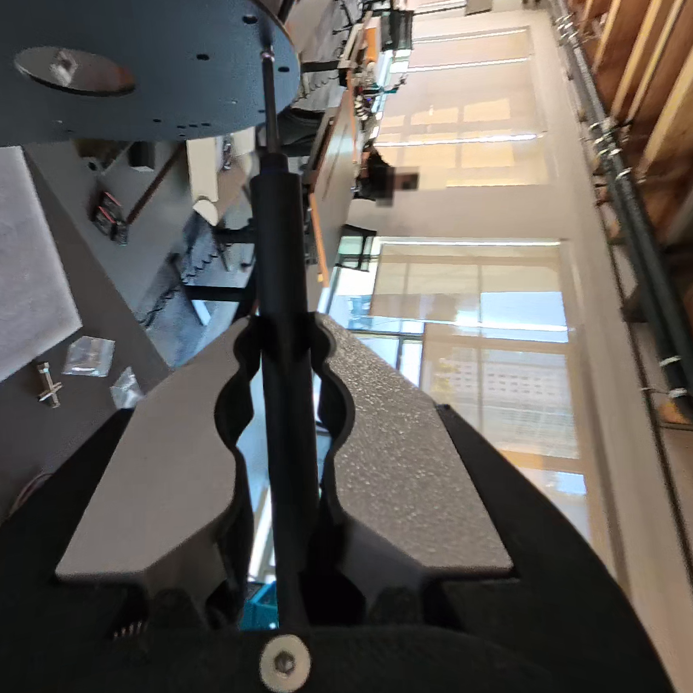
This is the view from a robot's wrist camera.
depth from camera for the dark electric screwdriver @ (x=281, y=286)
Looks like 5.3 in.
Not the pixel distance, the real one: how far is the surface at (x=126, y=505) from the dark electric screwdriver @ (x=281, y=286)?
~3.2 in
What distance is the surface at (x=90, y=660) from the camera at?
About 1.8 in.
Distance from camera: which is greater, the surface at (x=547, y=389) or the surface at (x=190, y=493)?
The surface at (x=547, y=389) is farther.
